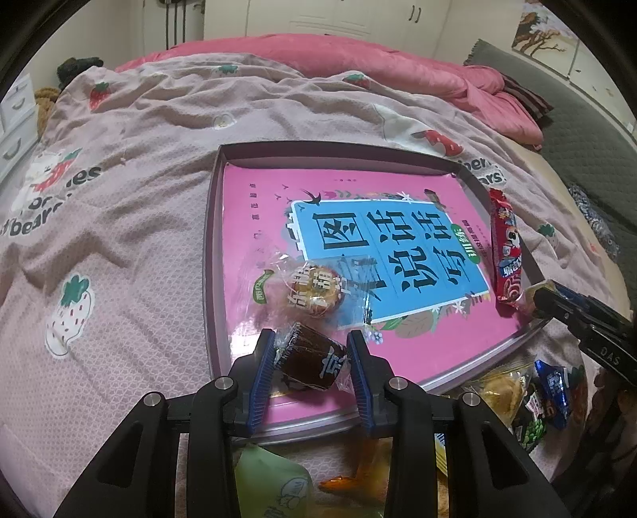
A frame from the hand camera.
[request] need distance pixel (512, 275) to pixel (229, 379)
Use centimetres.
[reply] 23.5 centimetres
[request] what is distance of pixel (236, 399) to the camera
Use centimetres.
[reply] 7.2 centimetres
[request] Tell me if pixel (438, 334) is beyond 20 centimetres from the camera.
[reply] No
[request] please estimate depth for pixel (288, 473)
Use centimetres.
[reply] 7.7 centimetres
[request] farther from camera: pixel (420, 91) or pixel (372, 202)?
[reply] Pixel (420, 91)
[request] Which one is more distant from the lens: pixel (229, 379) or pixel (512, 275)?
[reply] Pixel (512, 275)
